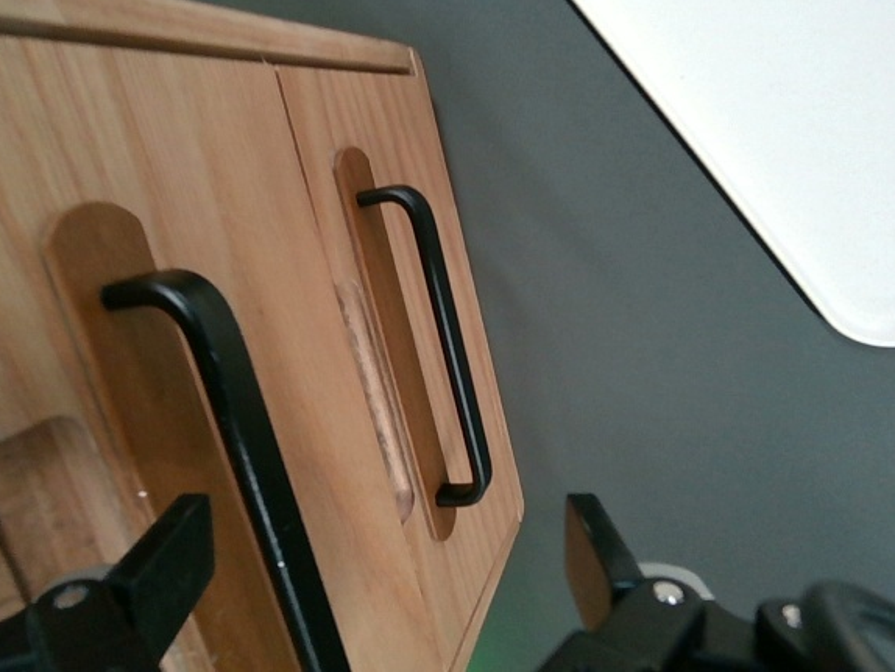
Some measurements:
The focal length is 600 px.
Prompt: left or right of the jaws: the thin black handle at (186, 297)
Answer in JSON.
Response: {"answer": "left"}

